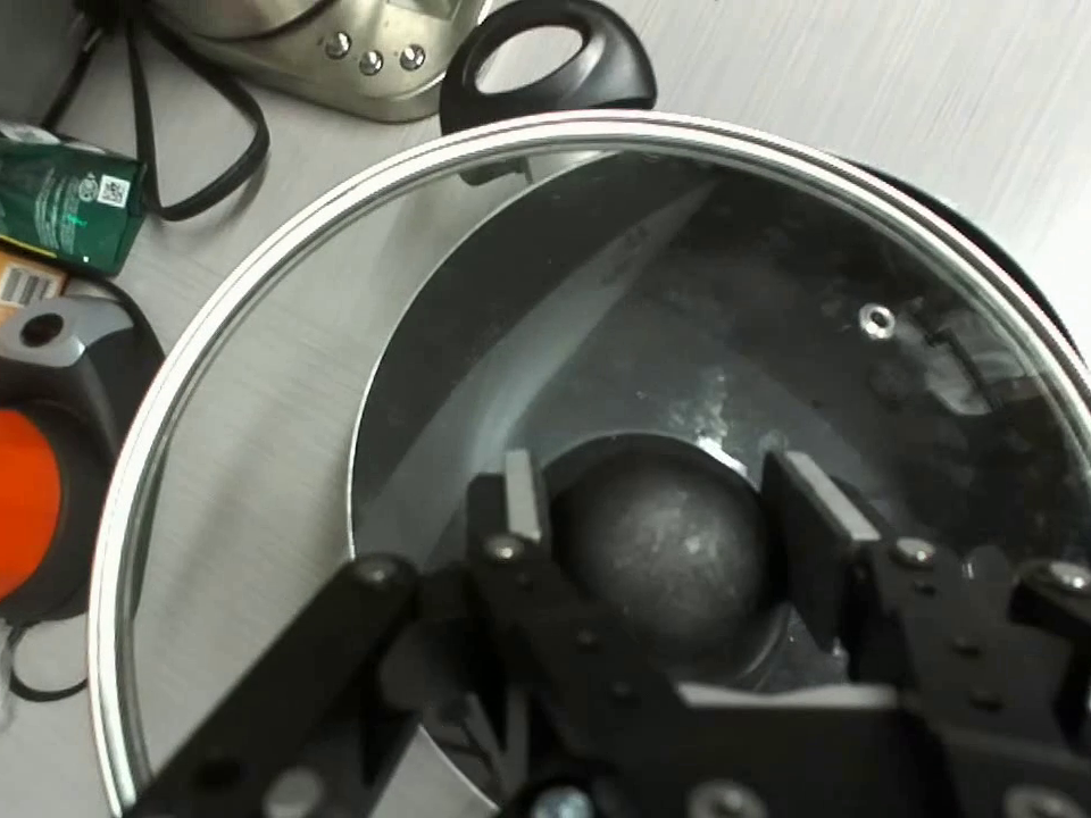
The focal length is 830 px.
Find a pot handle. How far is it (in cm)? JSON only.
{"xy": [605, 77], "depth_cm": 31.0}
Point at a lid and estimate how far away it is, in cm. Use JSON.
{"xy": [685, 288], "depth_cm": 22.7}
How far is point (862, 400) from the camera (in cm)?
21.9
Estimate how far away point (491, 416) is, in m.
0.224
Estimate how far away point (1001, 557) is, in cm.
20.7
